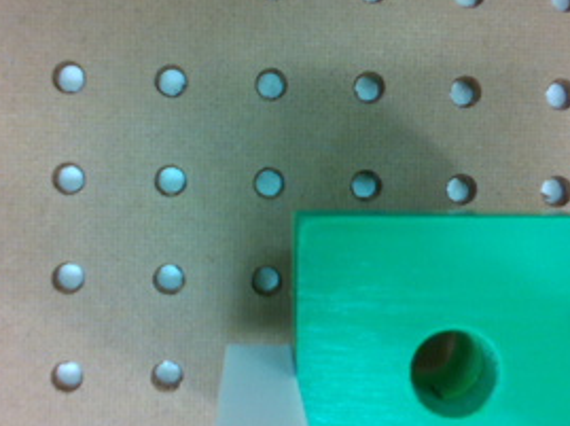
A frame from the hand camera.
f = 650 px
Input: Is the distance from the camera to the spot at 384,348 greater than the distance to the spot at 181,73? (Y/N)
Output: N.
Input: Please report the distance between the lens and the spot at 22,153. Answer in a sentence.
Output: Looking through the camera, the spot at 22,153 is about 16.3 centimetres away.
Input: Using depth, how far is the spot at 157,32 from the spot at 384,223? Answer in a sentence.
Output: A string stretched from the spot at 157,32 to the spot at 384,223 would measure 8.1 centimetres.
